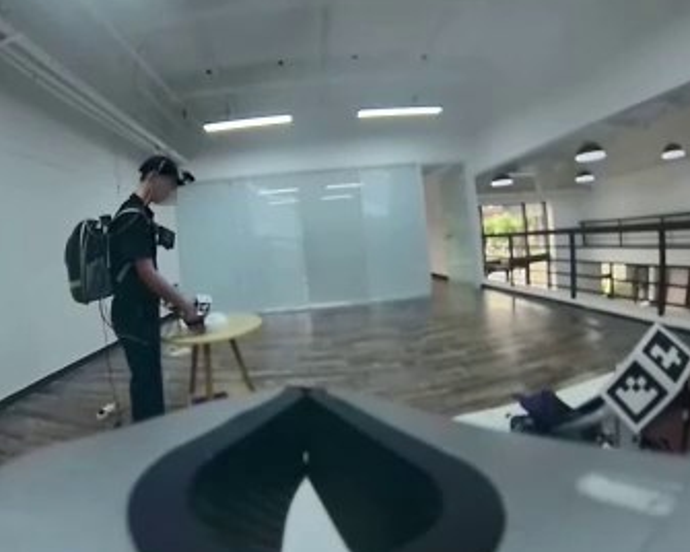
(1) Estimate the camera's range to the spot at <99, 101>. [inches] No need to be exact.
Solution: 78 inches
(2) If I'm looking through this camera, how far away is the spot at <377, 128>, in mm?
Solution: 4564 millimeters
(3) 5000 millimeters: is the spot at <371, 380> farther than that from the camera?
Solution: no
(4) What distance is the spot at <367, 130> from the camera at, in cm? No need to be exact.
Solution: 454 centimeters
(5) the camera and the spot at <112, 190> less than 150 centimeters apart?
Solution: no
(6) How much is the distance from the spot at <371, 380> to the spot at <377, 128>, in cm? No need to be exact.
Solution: 382 centimeters
